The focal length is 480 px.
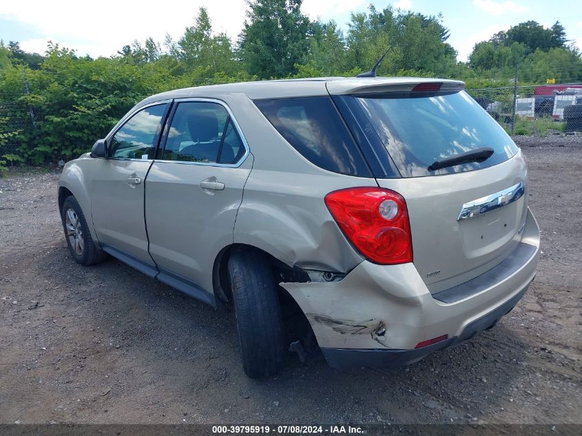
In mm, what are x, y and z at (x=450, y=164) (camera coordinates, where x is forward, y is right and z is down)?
(2576, 852, -283)

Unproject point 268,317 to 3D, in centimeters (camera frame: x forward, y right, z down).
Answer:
(278, -13, 57)

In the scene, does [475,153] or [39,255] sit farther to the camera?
[39,255]

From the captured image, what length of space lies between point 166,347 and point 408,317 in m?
1.98

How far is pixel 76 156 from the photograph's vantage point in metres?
12.4

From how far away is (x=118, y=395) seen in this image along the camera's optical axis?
9.80ft

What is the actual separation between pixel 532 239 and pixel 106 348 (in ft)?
10.1

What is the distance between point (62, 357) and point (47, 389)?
0.39m

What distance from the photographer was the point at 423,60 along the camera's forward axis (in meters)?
33.6

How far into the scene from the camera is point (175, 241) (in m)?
3.44

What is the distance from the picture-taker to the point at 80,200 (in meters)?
4.79

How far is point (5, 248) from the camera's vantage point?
593 cm

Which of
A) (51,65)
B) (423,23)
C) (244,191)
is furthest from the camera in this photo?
(423,23)

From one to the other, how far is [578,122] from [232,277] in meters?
16.1

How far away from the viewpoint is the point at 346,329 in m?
2.44

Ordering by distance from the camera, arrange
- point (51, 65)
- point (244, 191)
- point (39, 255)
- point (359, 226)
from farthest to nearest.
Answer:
point (51, 65), point (39, 255), point (244, 191), point (359, 226)

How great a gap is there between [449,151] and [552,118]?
18840 mm

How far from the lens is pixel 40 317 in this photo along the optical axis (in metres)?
4.06

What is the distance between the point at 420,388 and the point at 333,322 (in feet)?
2.92

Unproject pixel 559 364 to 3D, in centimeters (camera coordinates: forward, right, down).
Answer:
(306, 170, 93)

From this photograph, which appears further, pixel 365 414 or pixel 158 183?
pixel 158 183

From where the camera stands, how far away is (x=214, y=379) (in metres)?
3.12

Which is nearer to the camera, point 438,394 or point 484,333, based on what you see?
point 438,394
